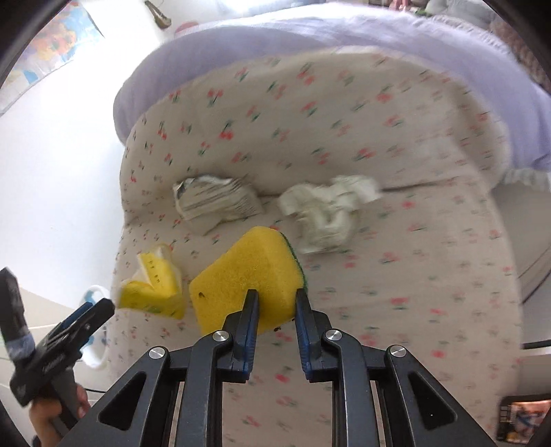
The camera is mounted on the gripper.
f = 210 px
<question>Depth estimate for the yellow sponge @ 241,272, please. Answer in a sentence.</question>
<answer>From where the picture was taken, the yellow sponge @ 241,272 is about 12.5 cm away.</answer>
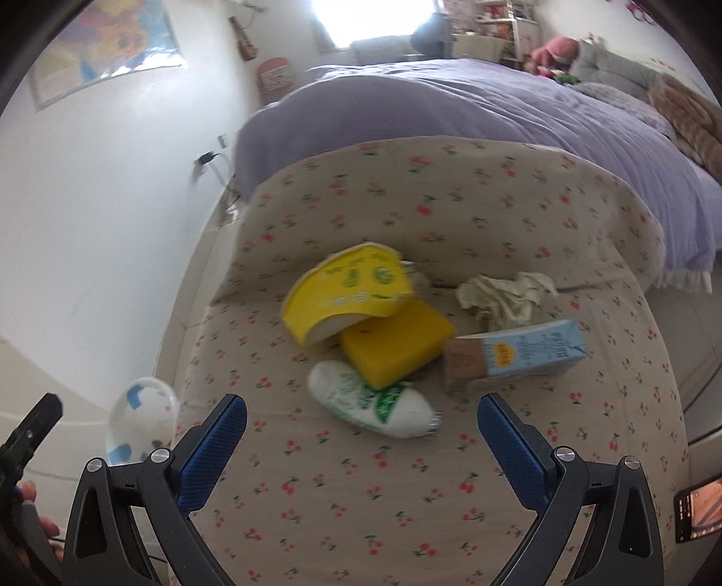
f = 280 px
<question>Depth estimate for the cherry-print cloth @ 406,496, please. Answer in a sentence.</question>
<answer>From where the picture was taken, the cherry-print cloth @ 406,496 is about 18.7 cm away.</answer>
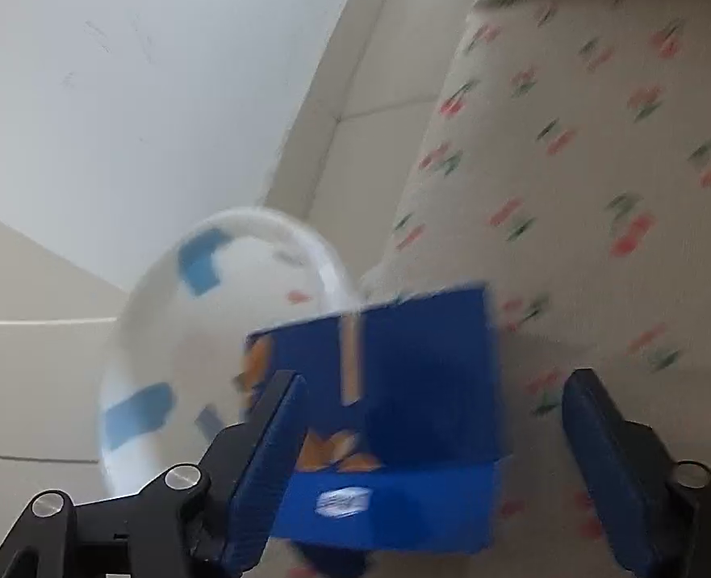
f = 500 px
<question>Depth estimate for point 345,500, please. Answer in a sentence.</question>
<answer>From where the picture was taken, point 345,500 is about 12.3 cm away.</answer>
